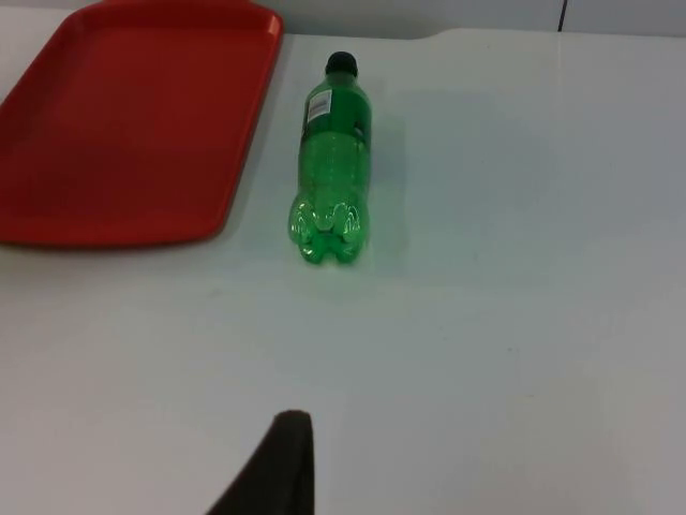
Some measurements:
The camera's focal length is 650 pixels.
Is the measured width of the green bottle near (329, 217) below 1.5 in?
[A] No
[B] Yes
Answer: A
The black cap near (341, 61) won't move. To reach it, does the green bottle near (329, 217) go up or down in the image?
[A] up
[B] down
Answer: A
